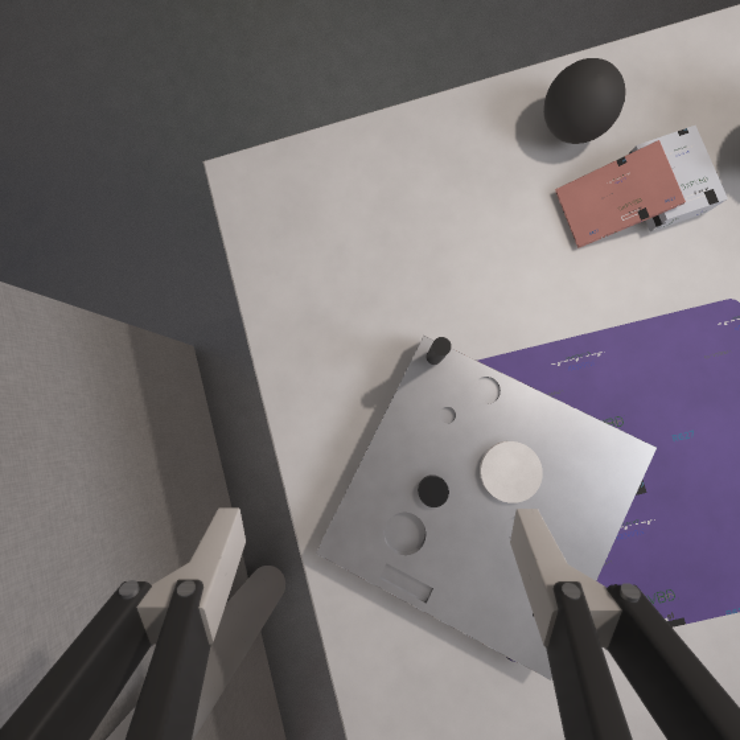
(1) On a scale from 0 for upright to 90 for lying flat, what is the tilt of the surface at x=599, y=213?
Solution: 68°.
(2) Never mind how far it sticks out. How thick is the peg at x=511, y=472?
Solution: 2 inches.
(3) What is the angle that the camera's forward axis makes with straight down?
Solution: 6°.
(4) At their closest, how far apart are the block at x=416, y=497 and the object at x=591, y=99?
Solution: 9 inches.
